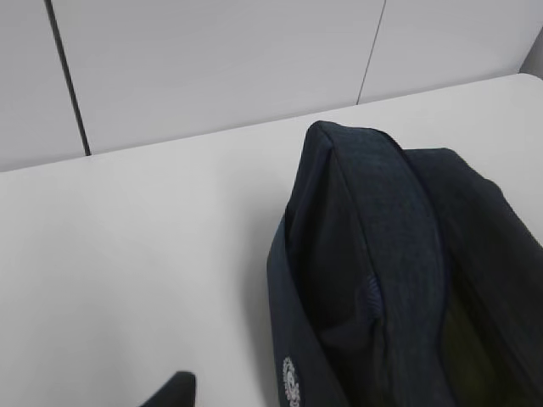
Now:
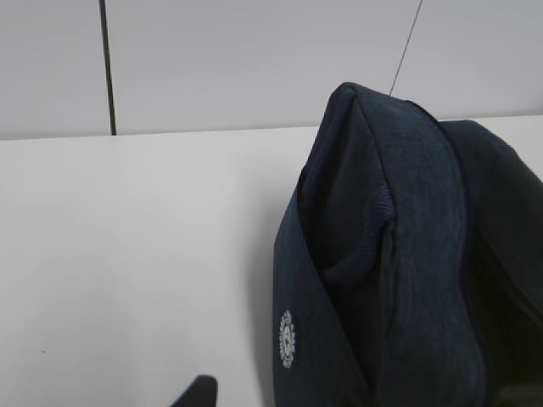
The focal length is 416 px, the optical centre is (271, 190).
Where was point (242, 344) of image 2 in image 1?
[243, 373]
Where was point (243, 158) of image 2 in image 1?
[222, 163]
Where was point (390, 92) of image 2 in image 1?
[365, 74]
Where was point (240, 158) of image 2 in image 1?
[219, 164]
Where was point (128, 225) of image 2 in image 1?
[116, 259]
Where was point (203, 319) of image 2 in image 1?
[203, 352]
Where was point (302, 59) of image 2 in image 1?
[273, 56]
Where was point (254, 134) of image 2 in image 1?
[231, 133]
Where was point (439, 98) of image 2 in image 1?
[414, 72]
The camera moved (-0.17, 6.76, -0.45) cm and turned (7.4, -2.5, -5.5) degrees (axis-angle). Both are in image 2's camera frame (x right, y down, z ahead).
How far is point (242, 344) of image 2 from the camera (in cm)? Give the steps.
Match in image 1: (243, 373)
Lens distortion: small
With the camera's turn undone = (243, 373) rotated by (-7.4, 2.5, 5.5) degrees = (239, 438)
Shift in y = 438 - 344 = 94 px
Pixels from centre = 438 - 190 = 248 px
Depth = (focal length * move down - pixels from centre * move ahead) / shift = (416 * 6.76 - 248 * (-0.45)) / 94 = (2812.16 - (-111.6)) / 94 = 2923.76 / 94 = 31.1 cm
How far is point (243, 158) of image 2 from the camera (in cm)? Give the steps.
Match in image 1: (222, 163)
Lens distortion: small
With the camera's turn undone = (222, 163) rotated by (-7.4, 2.5, 5.5) degrees = (241, 213)
Shift in y = 213 - 158 = 55 px
Pixels from centre = 213 - 190 = 23 px
Depth = (focal length * move down - pixels from centre * move ahead) / shift = (416 * 6.76 - 23 * (-0.45)) / 55 = (2812.16 - (-10.35)) / 55 = 2822.51 / 55 = 51.3 cm
